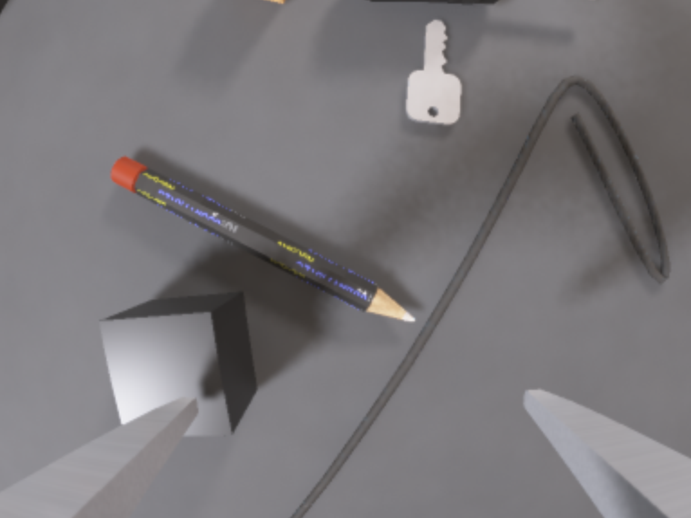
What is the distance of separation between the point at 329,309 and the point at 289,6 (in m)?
0.116

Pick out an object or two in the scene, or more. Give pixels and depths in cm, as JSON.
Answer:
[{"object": "block", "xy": [183, 358], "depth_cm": 11.9}, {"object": "pencil", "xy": [255, 239], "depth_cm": 14.4}, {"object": "key", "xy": [433, 83], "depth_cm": 14.6}]

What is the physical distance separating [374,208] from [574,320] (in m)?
0.090

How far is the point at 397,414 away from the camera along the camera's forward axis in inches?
6.25

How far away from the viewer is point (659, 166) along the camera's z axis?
14.9 cm

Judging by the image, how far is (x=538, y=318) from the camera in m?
0.155

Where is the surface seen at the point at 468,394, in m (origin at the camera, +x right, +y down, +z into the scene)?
(0.047, 0.052, 0.158)

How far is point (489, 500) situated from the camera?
0.162 meters

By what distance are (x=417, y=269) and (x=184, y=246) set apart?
0.086 meters

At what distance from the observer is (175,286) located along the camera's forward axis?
6.15 inches

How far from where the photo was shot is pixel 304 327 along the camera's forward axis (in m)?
0.157

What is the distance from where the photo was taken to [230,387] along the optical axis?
0.126 metres

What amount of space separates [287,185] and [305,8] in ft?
0.228

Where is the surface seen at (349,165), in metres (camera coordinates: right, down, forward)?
(0.001, -0.033, 0.152)

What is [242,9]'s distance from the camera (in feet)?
0.484
